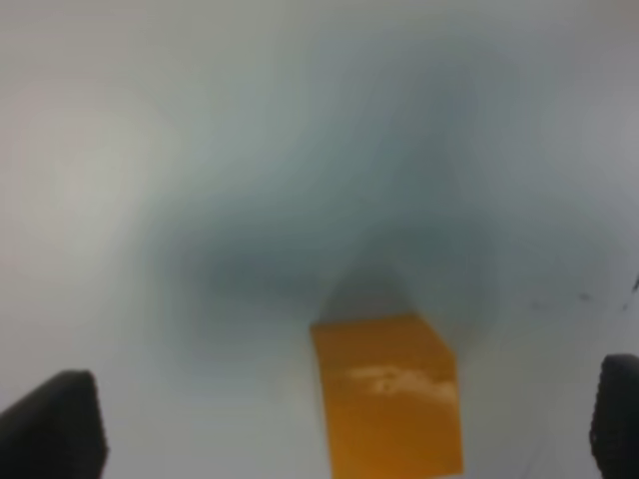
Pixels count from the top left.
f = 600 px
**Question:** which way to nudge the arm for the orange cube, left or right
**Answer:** Right.

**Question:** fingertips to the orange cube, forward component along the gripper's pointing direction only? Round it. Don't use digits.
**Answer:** Four centimetres.

